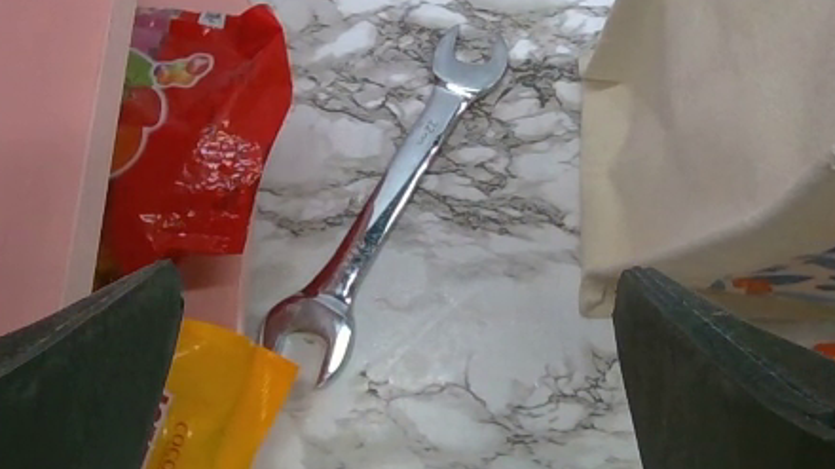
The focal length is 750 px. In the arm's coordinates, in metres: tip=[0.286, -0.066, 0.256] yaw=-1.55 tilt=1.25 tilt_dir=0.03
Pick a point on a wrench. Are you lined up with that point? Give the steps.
Wrench: at (389, 194)
Where the gripper would land, going straight down: (440, 407)
Offset right in the picture ~ -0.027 m
Offset up in the picture ~ 0.113 m
Picture right, in the arm's axes = (cos(yaw), sin(yaw)) = (cos(-1.55), sin(-1.55)) = (0.021, -1.000)
Picture up, in the arm's axes = (-sin(yaw), cos(yaw)) = (1.000, 0.021)
Move = offset right * picture right + offset up * picture up = -0.027 * (0.021, -1.000) + 0.113 * (1.000, 0.021) = (0.112, 0.029) m
Target = tip + move = (0.286, -0.066) + (0.112, 0.029) = (0.398, -0.037) m
Distance to move = sqrt(0.112**2 + 0.029**2) = 0.116 m
Lined up (within 0.02 m)? 0.116 >= 0.02, so no
